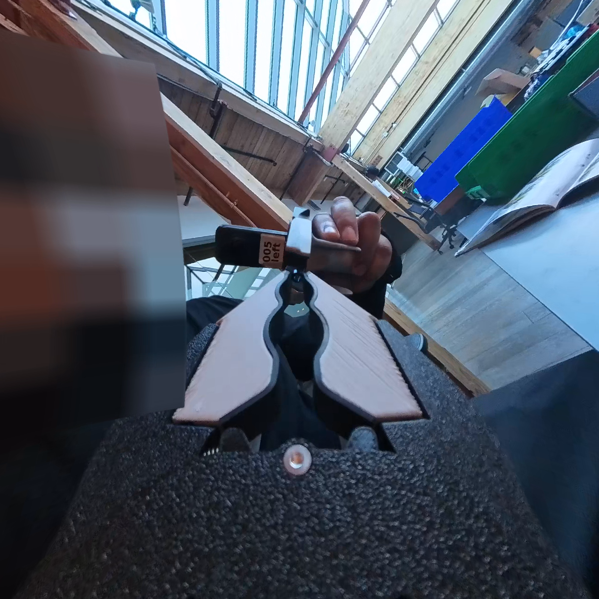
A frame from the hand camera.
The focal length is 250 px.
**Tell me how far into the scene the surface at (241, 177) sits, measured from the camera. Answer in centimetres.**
104.2cm

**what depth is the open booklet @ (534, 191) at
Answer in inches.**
12.8in

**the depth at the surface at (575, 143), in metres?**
0.426m

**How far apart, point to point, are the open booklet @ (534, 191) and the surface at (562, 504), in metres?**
0.347m

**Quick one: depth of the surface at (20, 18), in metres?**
1.238m

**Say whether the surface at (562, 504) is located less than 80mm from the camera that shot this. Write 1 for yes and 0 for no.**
0

